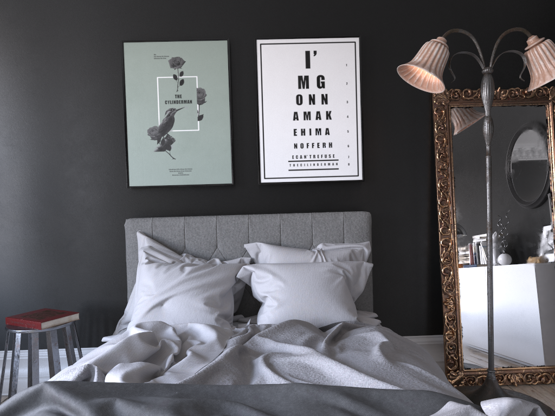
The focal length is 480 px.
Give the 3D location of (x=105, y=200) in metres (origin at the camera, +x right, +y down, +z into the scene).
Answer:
(-1.28, -0.13, 3.59)

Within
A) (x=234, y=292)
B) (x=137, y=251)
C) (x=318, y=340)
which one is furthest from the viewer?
(x=137, y=251)

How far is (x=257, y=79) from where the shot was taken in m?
3.53

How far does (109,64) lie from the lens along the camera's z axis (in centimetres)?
356

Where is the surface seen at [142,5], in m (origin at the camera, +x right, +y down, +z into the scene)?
(-0.99, -1.57, 3.55)

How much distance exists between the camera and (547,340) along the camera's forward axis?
352 centimetres

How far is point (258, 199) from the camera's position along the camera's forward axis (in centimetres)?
362

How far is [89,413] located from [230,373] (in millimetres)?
612

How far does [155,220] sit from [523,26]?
3106 millimetres

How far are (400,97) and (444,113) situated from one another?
0.34 meters

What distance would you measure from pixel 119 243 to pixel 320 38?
84.0 inches

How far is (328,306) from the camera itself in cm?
285

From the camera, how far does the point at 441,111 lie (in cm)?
359

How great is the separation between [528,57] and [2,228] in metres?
3.80

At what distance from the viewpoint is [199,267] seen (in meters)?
3.07

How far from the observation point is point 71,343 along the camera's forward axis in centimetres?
300

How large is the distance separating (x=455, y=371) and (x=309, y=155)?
1.90 meters

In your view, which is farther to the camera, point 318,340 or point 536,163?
point 536,163

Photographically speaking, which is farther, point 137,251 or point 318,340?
point 137,251

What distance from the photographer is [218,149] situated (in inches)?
140

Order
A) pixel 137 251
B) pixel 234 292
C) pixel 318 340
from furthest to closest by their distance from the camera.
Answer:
pixel 137 251 > pixel 234 292 > pixel 318 340

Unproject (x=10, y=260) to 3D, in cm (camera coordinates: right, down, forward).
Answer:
(-200, 32, 359)

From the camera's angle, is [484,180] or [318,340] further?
[484,180]
